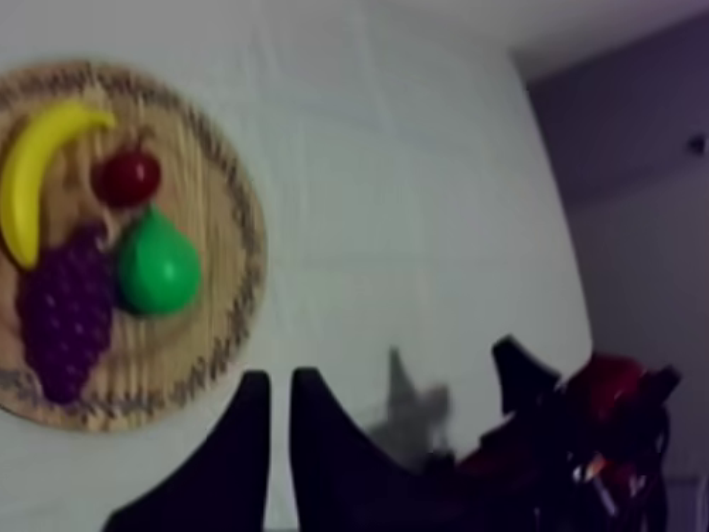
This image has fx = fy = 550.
Ignoring how they appear in the image, which is smaller: the wooden board near (170, 355) or the small red fruit near (128, 177)? -> small red fruit
Is the green pear wider than a width of 4 cm? -> Yep
Should the wooden board near (170, 355) go down or up in the frame in order to reach the banana? -> up
The wooden board near (170, 355) is the goal: which vertical direction on screen gets the green pear there? -> down
Which way in the image, up or down, should the robot move the small red fruit near (128, 177) to put it at the wooden board near (170, 355)? -> down
Keeping the camera still, which direction would the small red fruit near (128, 177) have to move to be centred left-to-right in the image? Answer left or right. -> right
